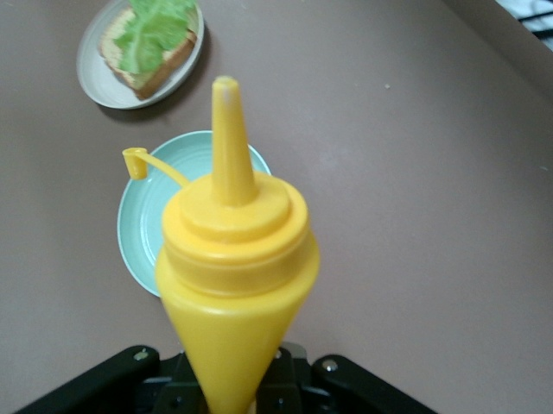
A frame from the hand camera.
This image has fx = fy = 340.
Depth check: which is nearer the camera, point (x=527, y=325) or point (x=142, y=362)?
Weighing point (x=527, y=325) against point (x=142, y=362) for camera distance, the nearer is point (x=142, y=362).
What's the depth of point (x=499, y=37) in this frame (mm)? A rough figure will do.
The depth of point (x=499, y=37) is 363 millimeters.
Which is the closer of the two, point (x=170, y=379) or point (x=423, y=346)?
Of point (x=170, y=379) and point (x=423, y=346), nearest the camera position is point (x=170, y=379).
please estimate depth for point (x=275, y=160)
Answer in mm. A rough figure will do.
Point (x=275, y=160) lies at roughly 395 millimeters from the camera.
How far apart, point to point, are point (x=184, y=101) and point (x=275, y=160) (mm)? A rough figure will do.
Straight-line distance, point (x=184, y=101) to point (x=275, y=160): 162 millimeters.
Could you estimate how far point (x=184, y=101) is from the camera (mm)? A rough figure will do.
Seen from the camera, point (x=184, y=101) lies at a depth of 451 millimeters.
How far is point (x=527, y=325) away from point (x=423, y=346) (mm)? A rough figure will do.
The direct distance between point (x=527, y=325) and point (x=423, y=346) works out to 89 millimeters.
